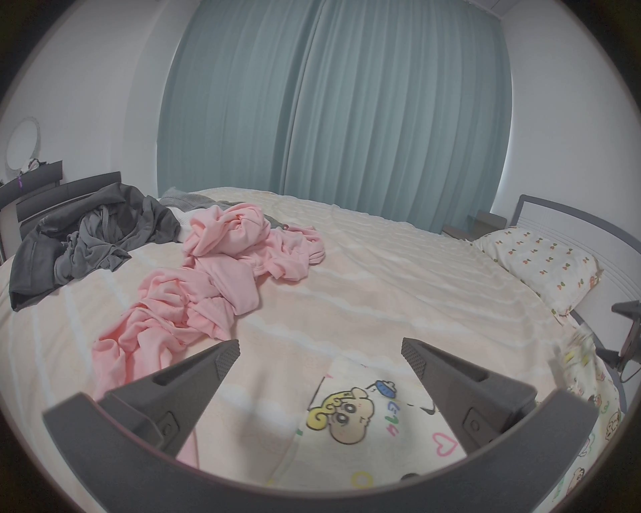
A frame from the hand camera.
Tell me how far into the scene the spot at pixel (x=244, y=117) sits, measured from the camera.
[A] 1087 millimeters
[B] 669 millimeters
A
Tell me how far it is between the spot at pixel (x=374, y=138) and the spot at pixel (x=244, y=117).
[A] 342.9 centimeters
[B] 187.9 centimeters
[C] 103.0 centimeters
C
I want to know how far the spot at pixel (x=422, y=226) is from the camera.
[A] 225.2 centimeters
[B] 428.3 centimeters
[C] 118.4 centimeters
C
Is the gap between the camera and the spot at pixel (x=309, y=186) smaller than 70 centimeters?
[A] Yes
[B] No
B
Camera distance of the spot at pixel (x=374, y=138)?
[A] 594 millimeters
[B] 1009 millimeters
B
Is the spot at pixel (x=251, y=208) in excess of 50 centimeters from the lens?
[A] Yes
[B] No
B
